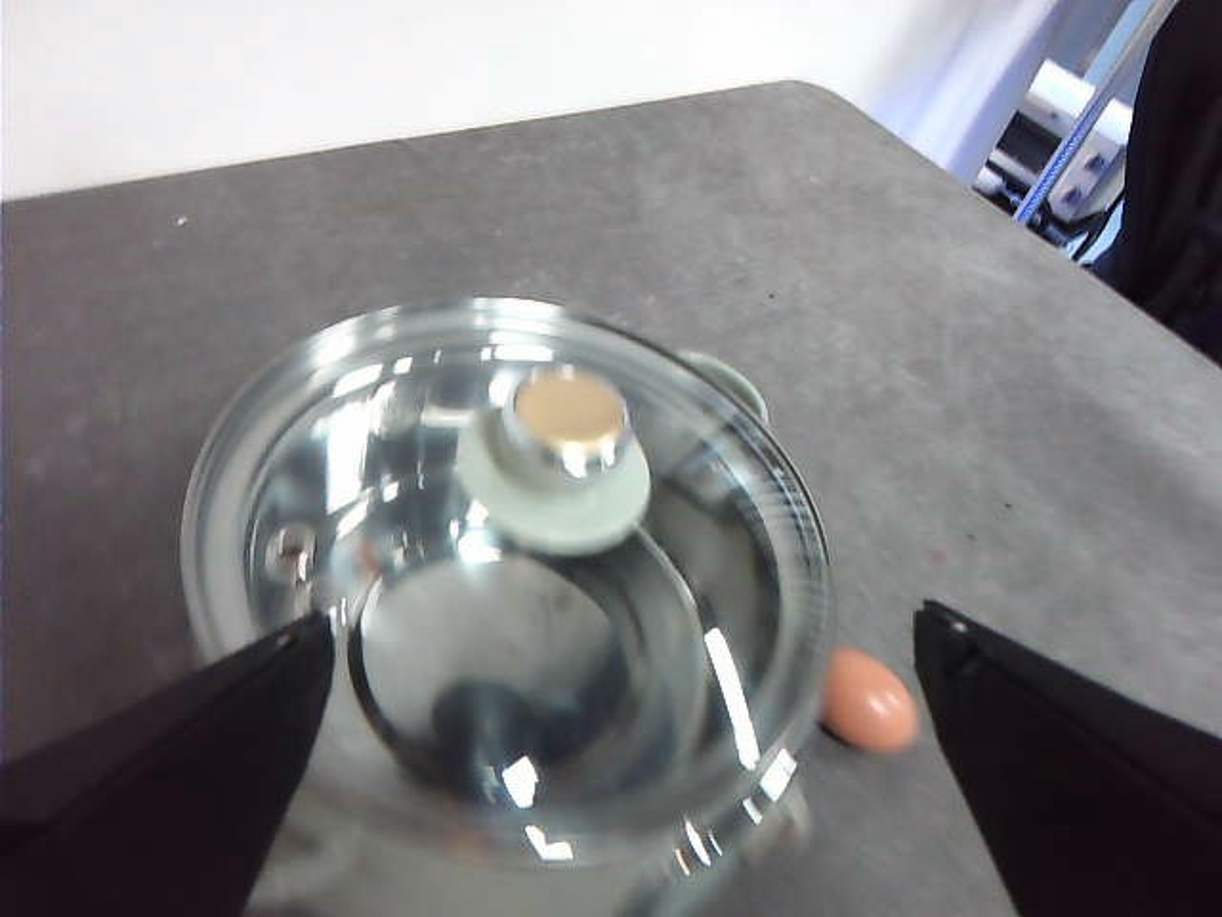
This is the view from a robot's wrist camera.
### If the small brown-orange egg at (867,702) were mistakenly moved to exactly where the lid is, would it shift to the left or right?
Left

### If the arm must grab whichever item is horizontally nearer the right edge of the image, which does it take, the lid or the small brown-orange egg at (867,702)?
The small brown-orange egg

